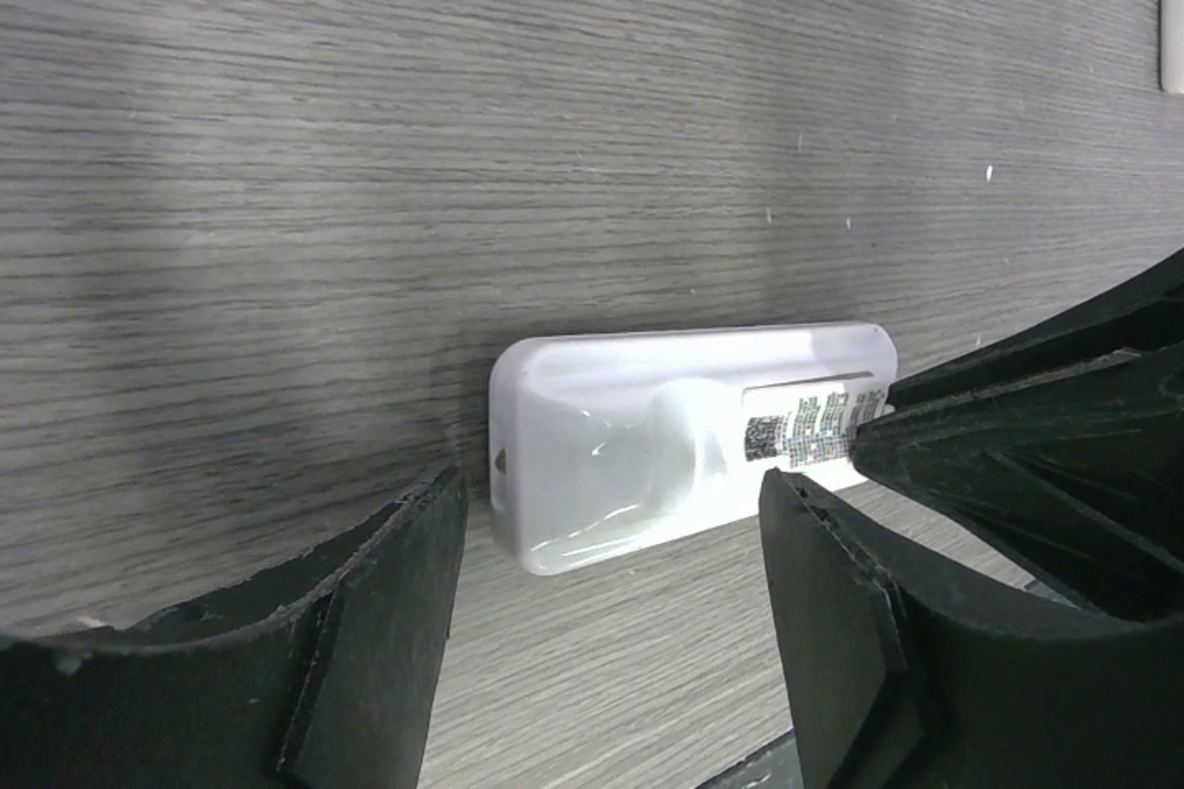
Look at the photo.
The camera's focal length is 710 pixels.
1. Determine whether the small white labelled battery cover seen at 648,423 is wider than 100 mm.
No
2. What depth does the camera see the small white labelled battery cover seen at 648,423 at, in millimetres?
Approx. 154 mm
